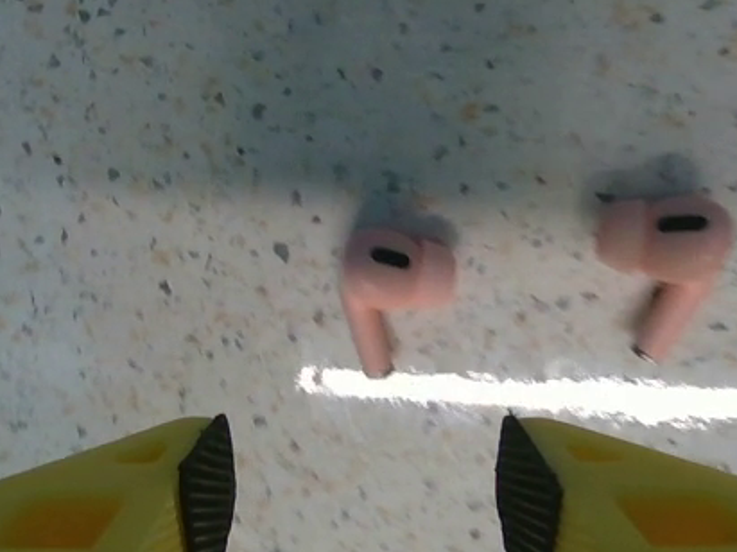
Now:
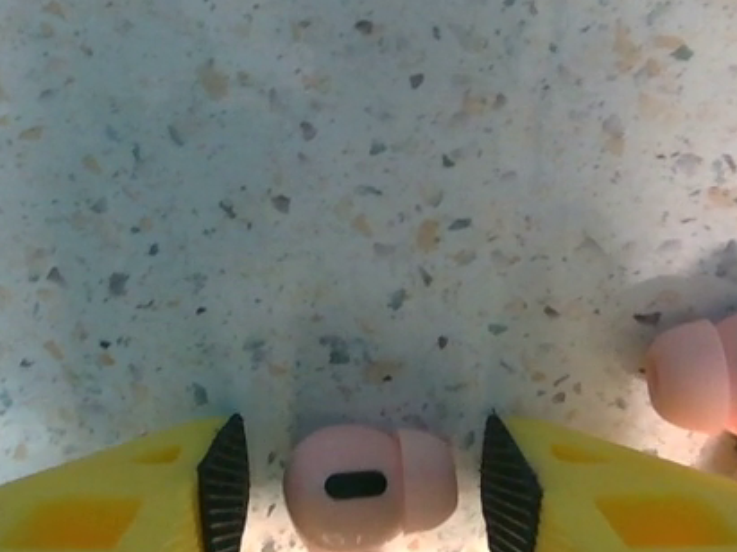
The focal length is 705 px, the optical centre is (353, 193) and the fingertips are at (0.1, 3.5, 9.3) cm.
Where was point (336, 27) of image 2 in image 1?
out of view
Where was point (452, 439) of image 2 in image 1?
[459, 258]
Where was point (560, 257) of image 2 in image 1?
[553, 143]
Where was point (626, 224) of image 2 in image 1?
[601, 128]
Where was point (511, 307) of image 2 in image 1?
[514, 172]
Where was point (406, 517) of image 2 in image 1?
[418, 291]
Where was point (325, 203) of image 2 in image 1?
[405, 79]
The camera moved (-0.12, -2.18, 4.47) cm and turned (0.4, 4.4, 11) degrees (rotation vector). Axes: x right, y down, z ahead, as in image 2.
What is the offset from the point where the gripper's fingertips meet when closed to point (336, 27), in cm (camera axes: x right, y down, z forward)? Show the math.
Match in image 1: out of view, so can't triangulate
Estimated depth ≈ 8.1 cm
Right of the camera = (x − centre x) × depth ÷ focal length = (336 − 353) × 8.1 ÷ 705 = -0.2 cm
Down from the camera = (y − centre y) × depth ÷ focal length = (27 − 193) × 8.1 ÷ 705 = -1.9 cm
From the fingertips = (right, down, depth) − fingertips = (-0.2, -1.9, 8.1) − (0.1, 3.5, 9.3) = (-0.3, -5.4, -1.2) cm
Between the fingers? no
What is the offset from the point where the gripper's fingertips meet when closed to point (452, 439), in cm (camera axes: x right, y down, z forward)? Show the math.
Match in image 1: (459, 258)
Lens distortion: small
Corrected for the turn = (459, 258) rotated by (-0.4, -4.4, -11) degrees = (415, 246)
Disparity in y = 246 − 439 = -193 px
Pixels from centre = 246 − 193 = 53 px
Depth = (focal length × move down − pixels from centre × move ahead) ÷ disparity = (705 × (-2.18) − 53 × 4.47) ÷ (-193) = (-1536.9 − 236.91) ÷ (-193) = -1773.81 ÷ (-193) = 9.2 cm
Right of the camera = (x − centre x) × depth ÷ focal length = (452 − 353) × 9.2 ÷ 705 = 1.3 cm
Down from the camera = (y − centre y) × depth ÷ focal length = (439 − 193) × 9.2 ÷ 705 = 3.2 cm
From the fingertips = (right, down, depth) − fingertips = (1.3, 3.2, 9.2) − (0.1, 3.5, 9.3) = (1.2, -0.3, -0.1) cm
Between the fingers? yes
